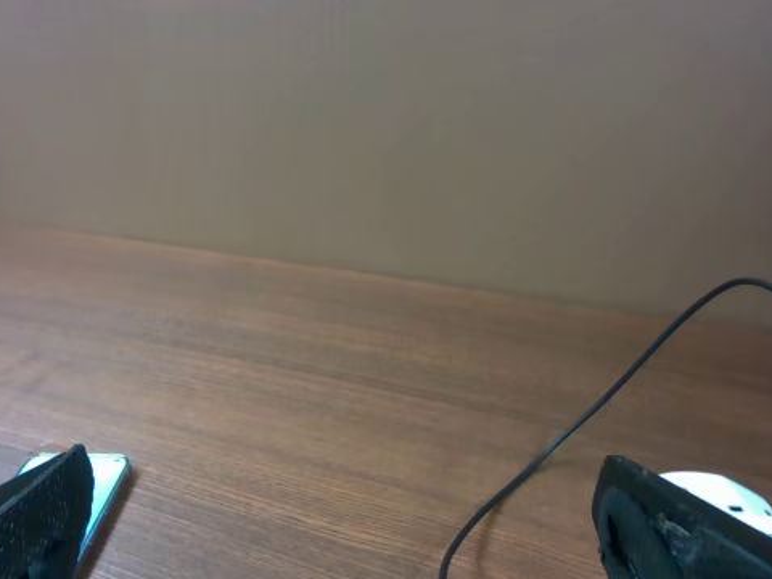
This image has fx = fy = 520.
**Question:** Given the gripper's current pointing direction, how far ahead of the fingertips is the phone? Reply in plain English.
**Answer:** That'd be 18.3 cm.

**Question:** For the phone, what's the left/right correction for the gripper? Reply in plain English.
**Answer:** Maybe 15.0 cm to the left.

